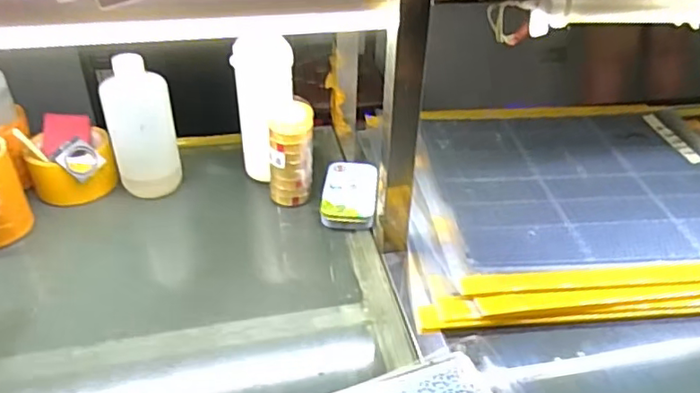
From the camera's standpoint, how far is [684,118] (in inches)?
34.72

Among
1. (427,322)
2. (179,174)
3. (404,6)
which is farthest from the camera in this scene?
(179,174)

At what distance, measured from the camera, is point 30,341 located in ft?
1.832

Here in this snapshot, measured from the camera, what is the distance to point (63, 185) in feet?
2.239

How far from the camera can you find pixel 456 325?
22.44 inches

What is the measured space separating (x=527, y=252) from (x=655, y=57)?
1271 millimetres

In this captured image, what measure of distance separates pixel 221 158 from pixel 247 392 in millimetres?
347

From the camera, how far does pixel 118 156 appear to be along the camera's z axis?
69.8cm

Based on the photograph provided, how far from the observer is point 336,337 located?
1.833ft

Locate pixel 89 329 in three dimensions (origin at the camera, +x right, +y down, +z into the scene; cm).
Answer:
(-24.8, 12.7, 56.4)

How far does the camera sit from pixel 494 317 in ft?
1.895

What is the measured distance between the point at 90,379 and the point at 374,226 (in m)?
0.327

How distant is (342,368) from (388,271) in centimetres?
13.0

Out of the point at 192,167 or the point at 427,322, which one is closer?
the point at 427,322

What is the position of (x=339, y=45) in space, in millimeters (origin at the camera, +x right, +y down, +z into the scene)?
(-14, -203, 794)

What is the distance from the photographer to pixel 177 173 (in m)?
0.730

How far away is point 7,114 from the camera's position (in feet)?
2.262

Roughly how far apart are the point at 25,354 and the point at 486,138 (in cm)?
61.0

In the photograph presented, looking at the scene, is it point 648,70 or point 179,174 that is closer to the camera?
point 179,174

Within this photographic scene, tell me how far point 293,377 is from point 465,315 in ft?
0.577

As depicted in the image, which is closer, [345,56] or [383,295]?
[383,295]

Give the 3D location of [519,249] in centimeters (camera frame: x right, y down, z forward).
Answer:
(18.7, 5.8, 65.4)

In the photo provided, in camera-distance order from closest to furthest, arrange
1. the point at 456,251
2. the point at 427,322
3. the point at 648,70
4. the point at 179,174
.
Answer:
1. the point at 427,322
2. the point at 456,251
3. the point at 179,174
4. the point at 648,70
